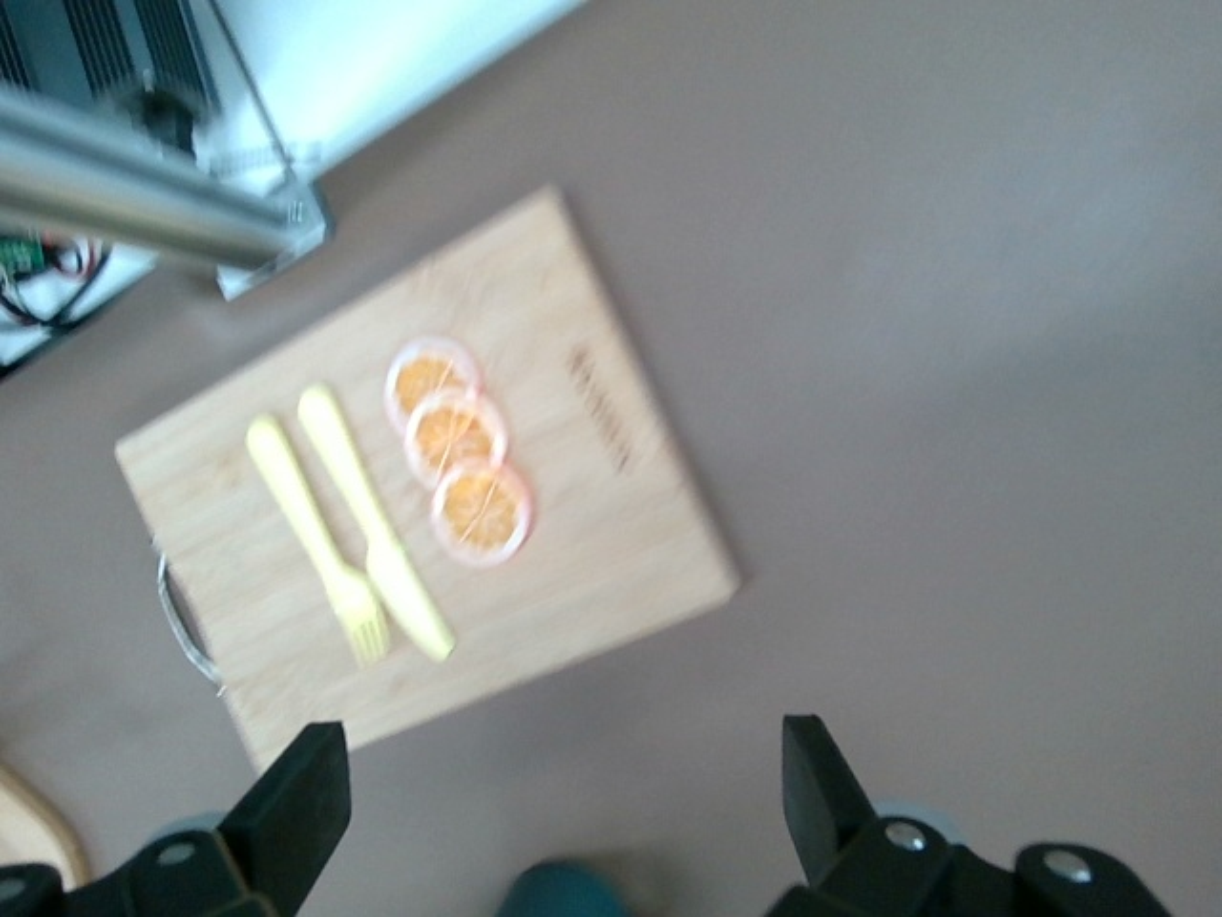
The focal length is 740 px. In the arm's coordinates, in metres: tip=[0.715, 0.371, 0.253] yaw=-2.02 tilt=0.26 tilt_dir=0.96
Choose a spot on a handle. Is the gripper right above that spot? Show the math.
Handle: at (273, 457)
Going straight down, the gripper lands at: (706, 538)
Offset right in the image ≈ -0.252 m
Offset up in the image ≈ 0.044 m
Image right, in the arm's axes = (cos(yaw), sin(yaw)) = (cos(-2.02), sin(-2.02)) = (-0.434, -0.901)
Image up, in the arm's axes = (-sin(yaw), cos(yaw)) = (0.901, -0.434)
Move = offset right * image right + offset up * image up = -0.252 * (-0.434, -0.901) + 0.044 * (0.901, -0.434) = (0.149, 0.208) m
New position = tip + move = (0.715, 0.371) + (0.149, 0.208) = (0.864, 0.579) m
Distance to move = sqrt(0.149^2 + 0.208^2) = 0.256 m
Lined up (within 0.02 m)? 0.256 >= 0.02, so no
